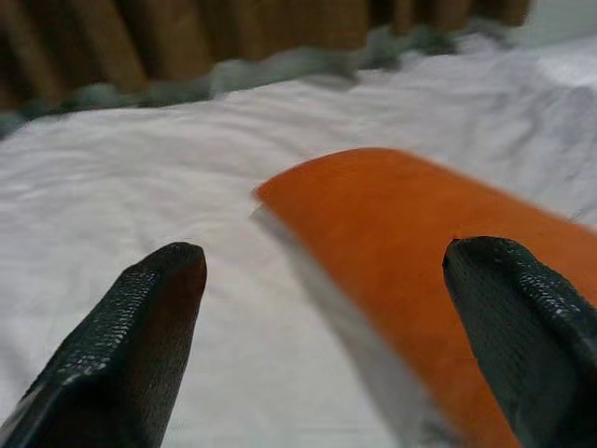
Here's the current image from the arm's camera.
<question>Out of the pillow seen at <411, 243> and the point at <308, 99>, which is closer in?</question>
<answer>pillow seen at <411, 243></answer>
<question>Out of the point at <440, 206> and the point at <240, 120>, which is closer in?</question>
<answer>point at <440, 206></answer>
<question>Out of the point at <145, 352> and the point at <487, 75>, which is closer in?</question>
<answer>point at <145, 352></answer>
